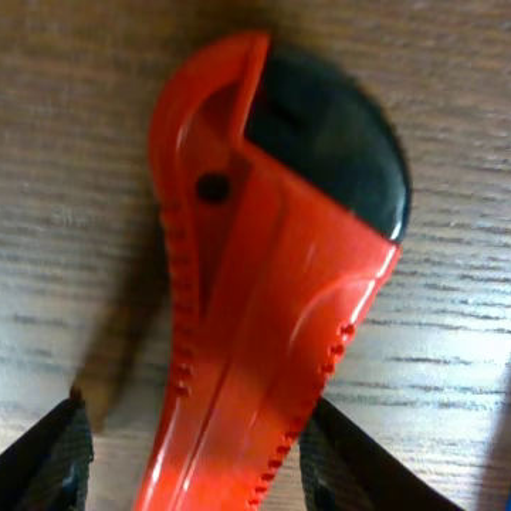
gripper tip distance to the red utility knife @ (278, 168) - 5.8 centimeters.
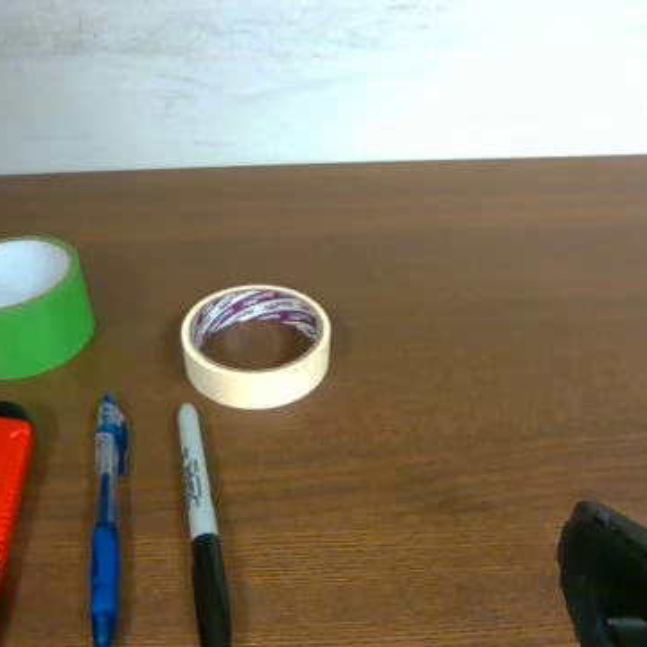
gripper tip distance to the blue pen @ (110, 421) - 24.0 centimeters.
